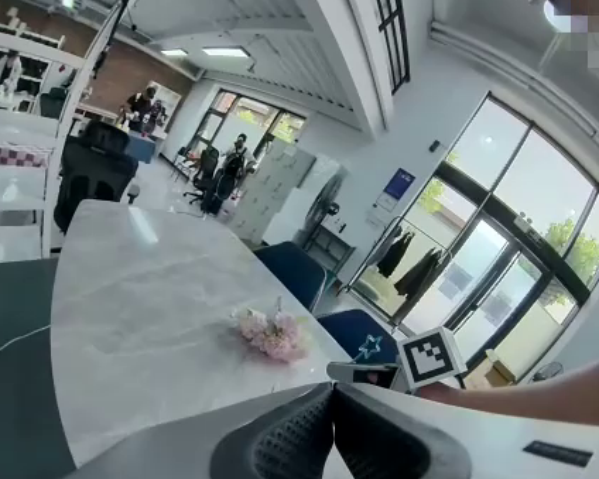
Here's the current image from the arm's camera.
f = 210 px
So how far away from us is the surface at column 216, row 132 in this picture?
5.26 metres.

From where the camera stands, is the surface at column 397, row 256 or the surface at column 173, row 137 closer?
The surface at column 397, row 256.

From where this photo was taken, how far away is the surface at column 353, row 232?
3.47 metres.

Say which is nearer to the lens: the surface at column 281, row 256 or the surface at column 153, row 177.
The surface at column 281, row 256.

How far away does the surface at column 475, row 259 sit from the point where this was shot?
2.79 metres.

